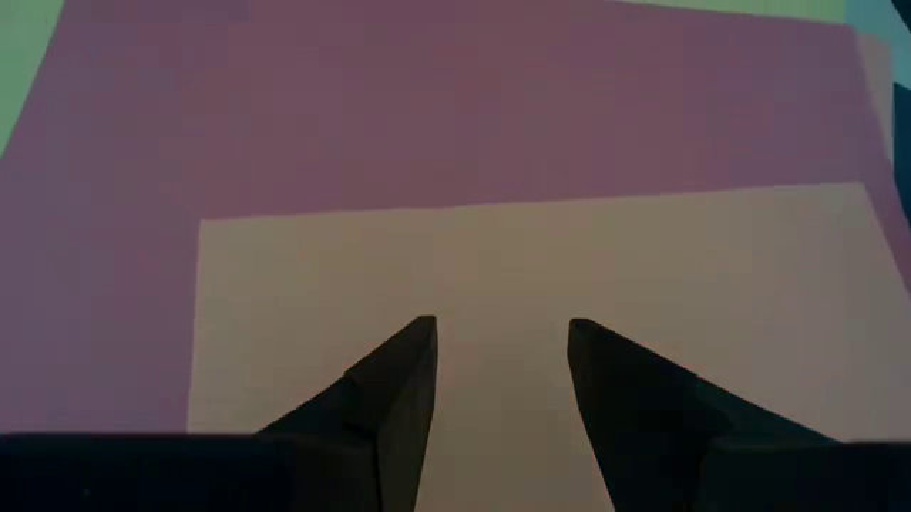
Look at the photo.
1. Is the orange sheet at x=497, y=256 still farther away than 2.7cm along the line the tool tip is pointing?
yes
